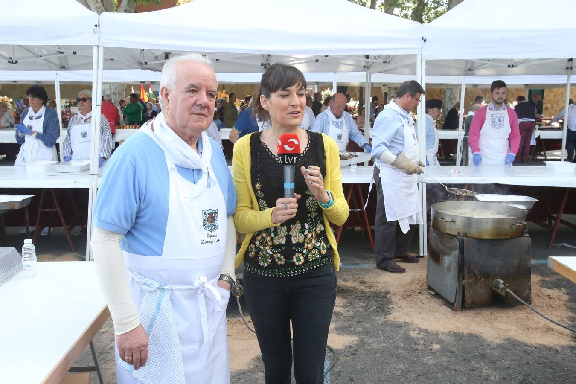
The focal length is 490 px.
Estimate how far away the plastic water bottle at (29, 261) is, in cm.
227.9
